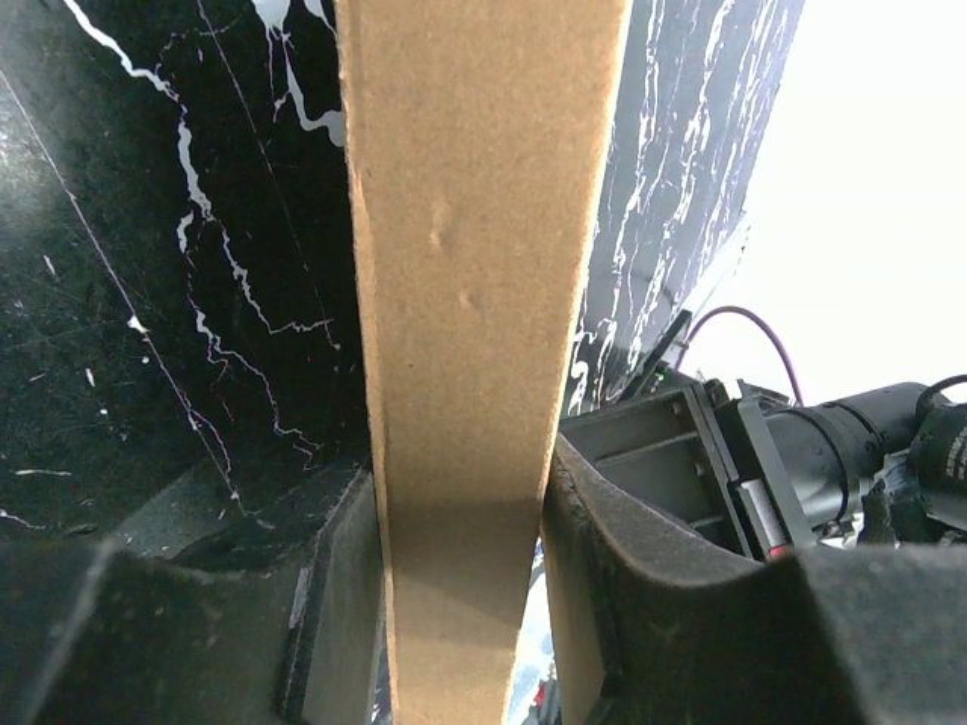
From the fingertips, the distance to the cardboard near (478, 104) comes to 9.4 cm.
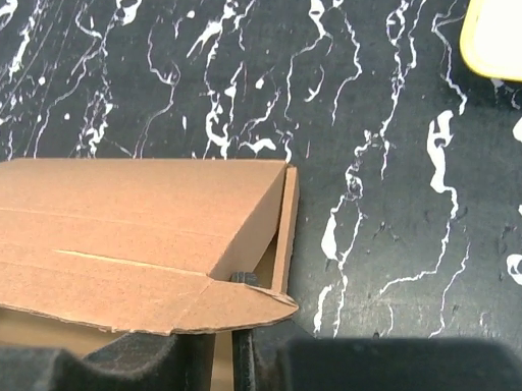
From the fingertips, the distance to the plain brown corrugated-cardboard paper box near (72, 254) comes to 5.3 cm.
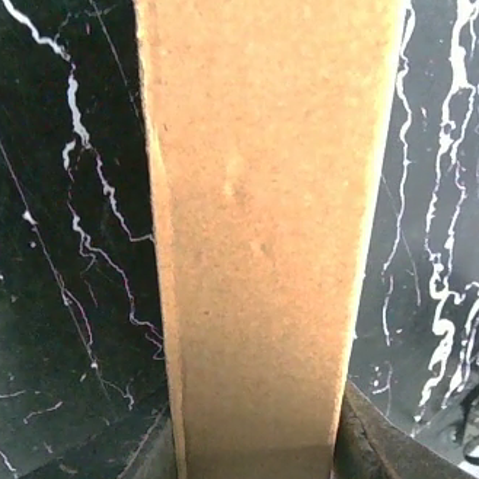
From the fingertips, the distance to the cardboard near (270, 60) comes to 9.3 cm.
